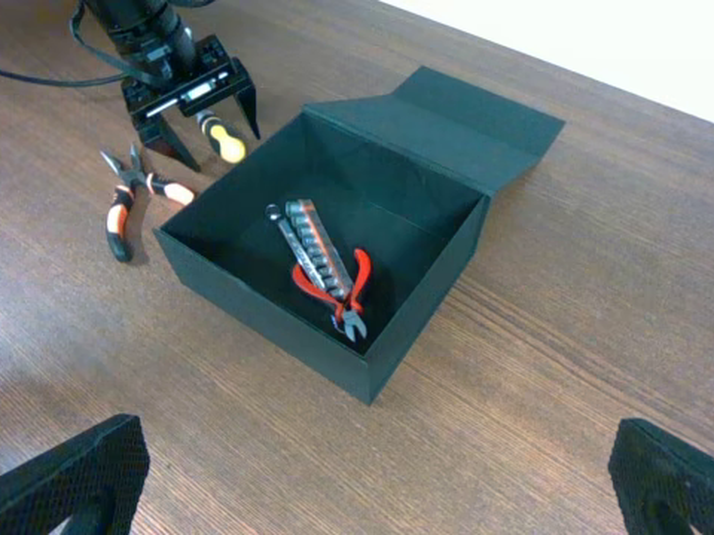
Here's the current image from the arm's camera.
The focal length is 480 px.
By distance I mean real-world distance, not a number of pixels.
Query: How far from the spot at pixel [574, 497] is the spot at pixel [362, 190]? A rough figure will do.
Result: Looks like 322 mm.
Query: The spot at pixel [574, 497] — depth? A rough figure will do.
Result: Close to 333 mm.
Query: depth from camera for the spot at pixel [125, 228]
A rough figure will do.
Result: That's 482 mm.
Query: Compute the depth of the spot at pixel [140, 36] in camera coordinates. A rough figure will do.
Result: 397 mm from the camera.
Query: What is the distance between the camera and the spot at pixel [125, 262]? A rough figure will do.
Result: The camera is 457 mm from the spot at pixel [125, 262].
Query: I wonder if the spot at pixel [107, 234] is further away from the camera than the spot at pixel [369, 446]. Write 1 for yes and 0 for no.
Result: 1
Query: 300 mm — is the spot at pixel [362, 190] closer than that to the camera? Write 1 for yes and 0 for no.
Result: 0
